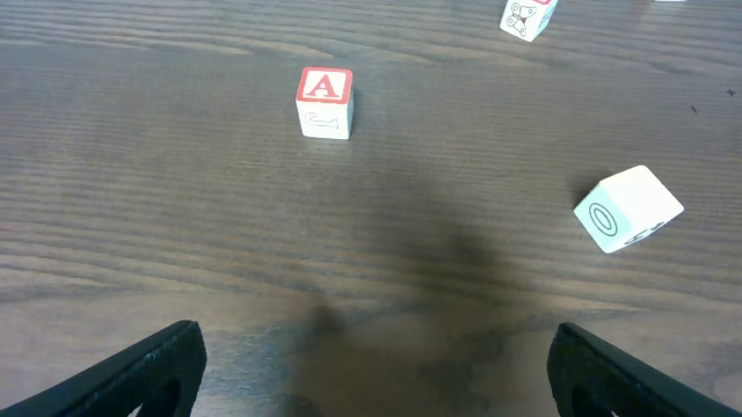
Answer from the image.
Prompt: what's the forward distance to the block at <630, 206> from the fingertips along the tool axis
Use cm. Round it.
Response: 9cm

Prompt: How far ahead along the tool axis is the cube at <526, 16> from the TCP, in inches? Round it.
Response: 10in

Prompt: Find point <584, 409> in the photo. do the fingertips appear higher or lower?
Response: higher

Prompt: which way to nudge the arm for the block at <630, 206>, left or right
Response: right

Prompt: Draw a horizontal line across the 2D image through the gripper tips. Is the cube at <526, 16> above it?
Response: yes

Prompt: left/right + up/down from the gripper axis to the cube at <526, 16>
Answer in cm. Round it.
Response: right by 11cm; up by 8cm

